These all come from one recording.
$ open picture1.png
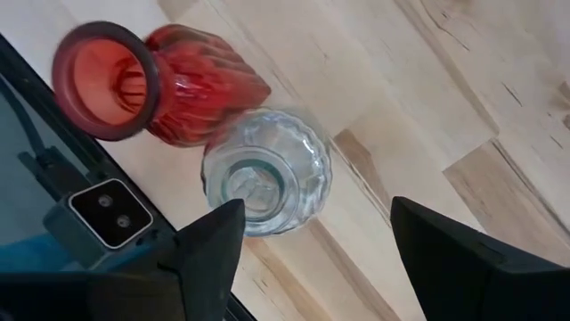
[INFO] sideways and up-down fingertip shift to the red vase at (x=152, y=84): left: 2 inches and up: 2 inches
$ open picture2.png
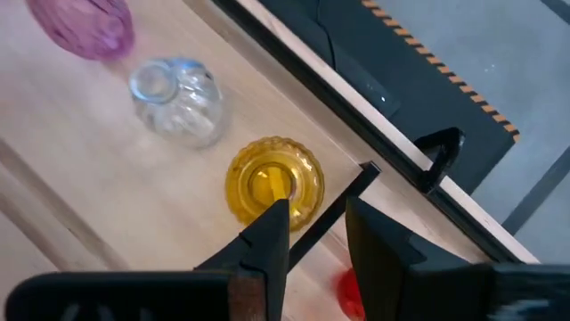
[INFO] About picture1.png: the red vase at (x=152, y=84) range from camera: 4 inches
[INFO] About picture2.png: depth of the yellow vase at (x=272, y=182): 7 inches
